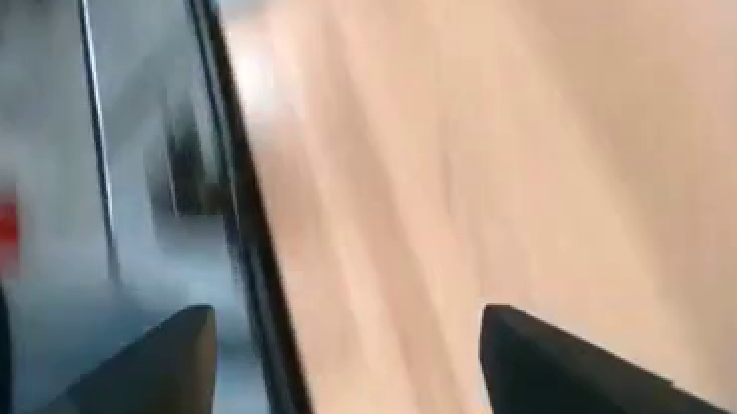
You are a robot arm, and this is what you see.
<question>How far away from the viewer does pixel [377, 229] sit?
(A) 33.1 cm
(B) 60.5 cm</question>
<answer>A</answer>
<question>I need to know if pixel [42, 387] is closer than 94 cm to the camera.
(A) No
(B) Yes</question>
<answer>B</answer>
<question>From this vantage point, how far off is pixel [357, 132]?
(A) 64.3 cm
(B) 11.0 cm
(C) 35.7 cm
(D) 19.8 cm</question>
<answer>C</answer>
